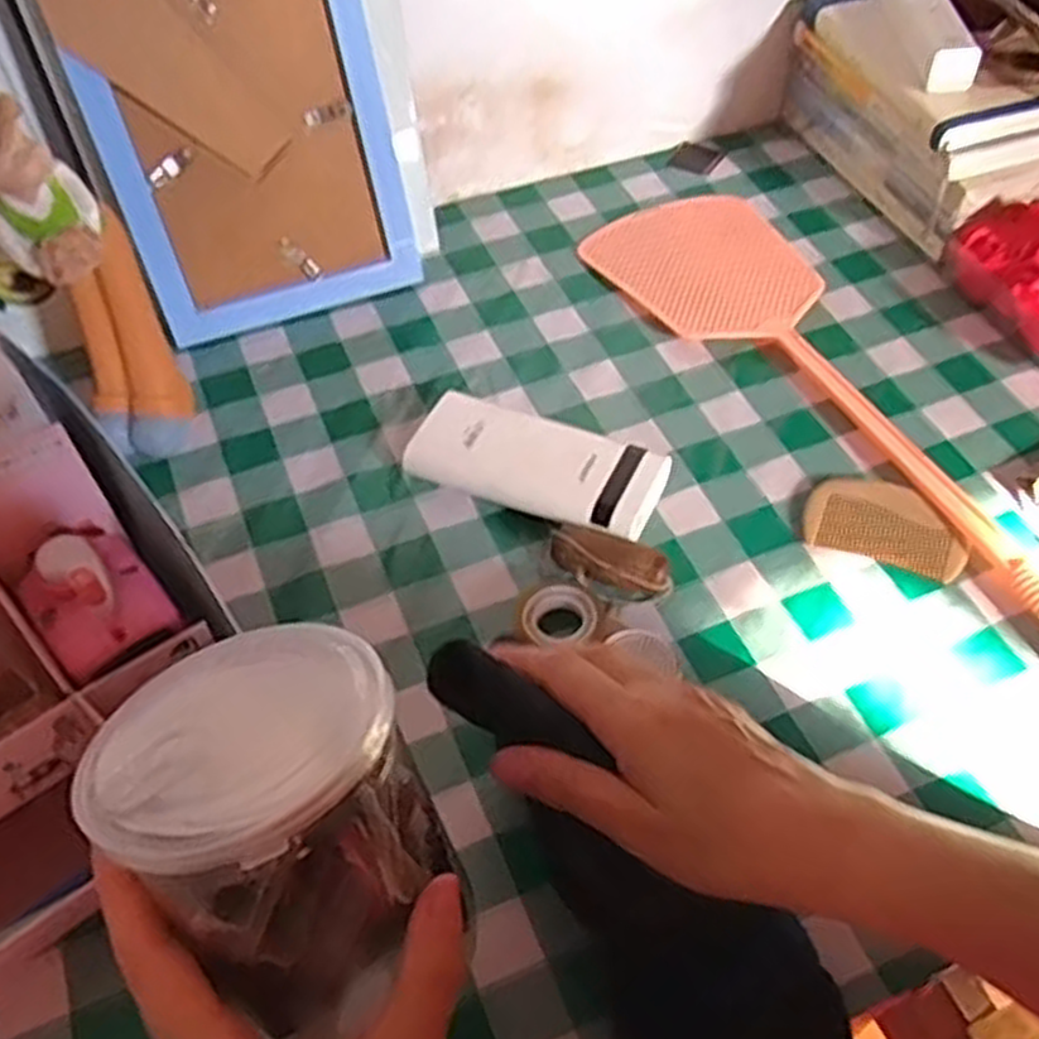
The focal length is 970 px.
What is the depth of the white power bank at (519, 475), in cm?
54.6
